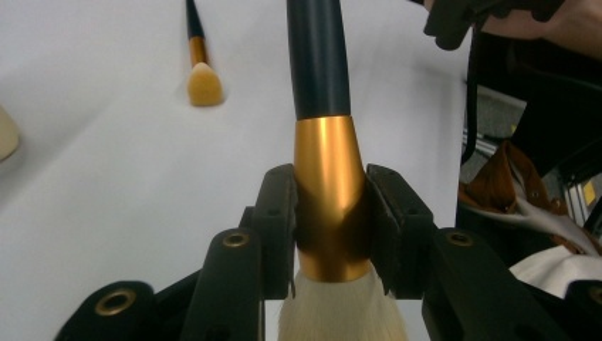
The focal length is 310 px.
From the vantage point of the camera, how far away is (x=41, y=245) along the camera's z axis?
189 millimetres

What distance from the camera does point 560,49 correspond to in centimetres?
31.3

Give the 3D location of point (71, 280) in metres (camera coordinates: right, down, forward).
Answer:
(-0.137, 0.065, 0.181)

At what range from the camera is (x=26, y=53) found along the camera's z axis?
0.27m

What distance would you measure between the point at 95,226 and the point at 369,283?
195 mm

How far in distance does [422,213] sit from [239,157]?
20.5 centimetres

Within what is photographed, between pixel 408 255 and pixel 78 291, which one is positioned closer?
pixel 408 255

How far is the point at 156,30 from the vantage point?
12.61 inches

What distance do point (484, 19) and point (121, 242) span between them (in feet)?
0.85

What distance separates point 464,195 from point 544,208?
0.10m

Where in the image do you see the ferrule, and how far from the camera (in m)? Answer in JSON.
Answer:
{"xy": [327, 171], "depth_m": 0.075}

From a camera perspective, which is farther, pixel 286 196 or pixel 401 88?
pixel 401 88

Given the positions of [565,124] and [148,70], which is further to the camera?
[565,124]

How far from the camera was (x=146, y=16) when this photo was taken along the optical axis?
1.084 feet

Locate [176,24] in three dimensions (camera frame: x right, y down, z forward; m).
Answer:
(-0.135, -0.158, 0.331)

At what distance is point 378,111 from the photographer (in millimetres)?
315

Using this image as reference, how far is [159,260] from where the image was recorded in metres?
0.20

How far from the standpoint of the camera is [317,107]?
75 millimetres
